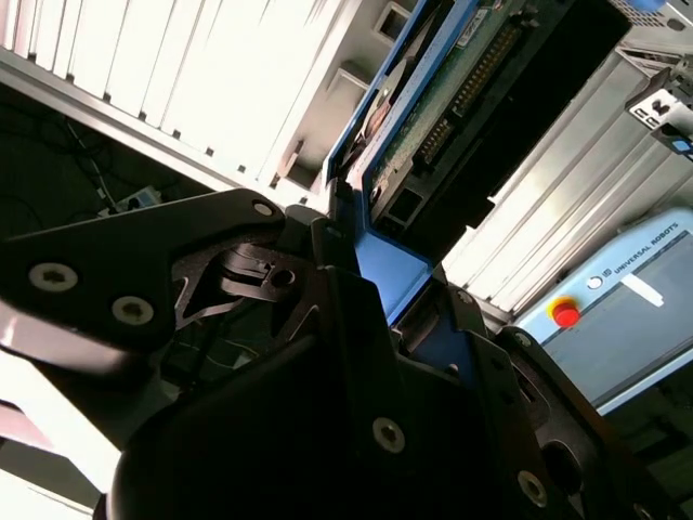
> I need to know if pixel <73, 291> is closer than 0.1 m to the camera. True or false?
true
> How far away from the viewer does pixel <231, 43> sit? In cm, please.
Looks like 42.8 cm.
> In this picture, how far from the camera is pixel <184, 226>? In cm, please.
9.0 cm or so.
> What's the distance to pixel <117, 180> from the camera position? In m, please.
Somewhere near 1.390 m.
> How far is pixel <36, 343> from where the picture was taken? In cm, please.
Close to 6.4 cm.
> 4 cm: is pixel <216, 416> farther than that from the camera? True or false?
true
